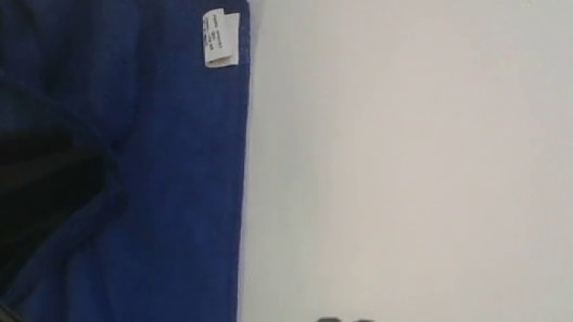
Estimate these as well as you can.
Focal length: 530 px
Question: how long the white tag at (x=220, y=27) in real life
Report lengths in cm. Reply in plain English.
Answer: The real-world length of the white tag at (x=220, y=27) comes to approximately 3.0 centimetres.

